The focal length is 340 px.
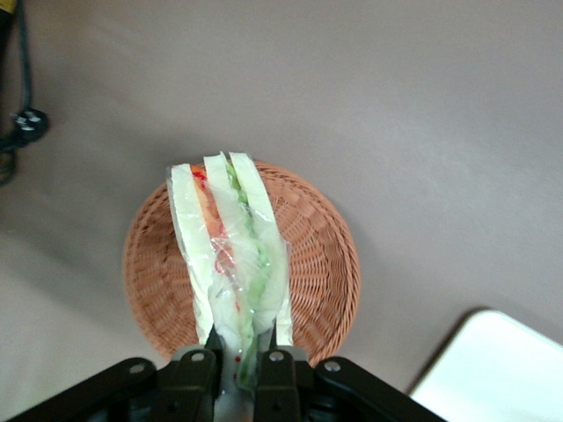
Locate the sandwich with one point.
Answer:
(230, 255)

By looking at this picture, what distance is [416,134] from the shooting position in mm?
413

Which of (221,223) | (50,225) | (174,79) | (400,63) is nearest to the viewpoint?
(221,223)

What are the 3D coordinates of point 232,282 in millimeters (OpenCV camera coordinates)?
(-21, 27, 138)

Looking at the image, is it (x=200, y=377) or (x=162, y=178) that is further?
(x=162, y=178)

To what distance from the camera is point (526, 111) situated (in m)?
0.397

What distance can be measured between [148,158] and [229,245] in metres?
0.356

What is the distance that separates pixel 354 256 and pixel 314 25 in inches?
10.89

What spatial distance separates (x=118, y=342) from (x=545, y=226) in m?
0.605

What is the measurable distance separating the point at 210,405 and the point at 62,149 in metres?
0.479

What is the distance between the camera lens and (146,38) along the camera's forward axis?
0.426 m

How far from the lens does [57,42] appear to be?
1.441 ft

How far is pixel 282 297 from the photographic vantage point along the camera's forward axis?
14.1cm

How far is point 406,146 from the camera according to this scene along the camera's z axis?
41.7cm

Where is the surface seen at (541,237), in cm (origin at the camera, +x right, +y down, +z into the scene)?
(31.9, 2.8, 42.0)

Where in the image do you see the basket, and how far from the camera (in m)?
[317, 265], 0.444 m

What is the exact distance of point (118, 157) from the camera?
45.8 cm

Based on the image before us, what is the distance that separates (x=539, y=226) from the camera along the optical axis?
1.370 ft

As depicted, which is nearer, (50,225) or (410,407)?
(410,407)
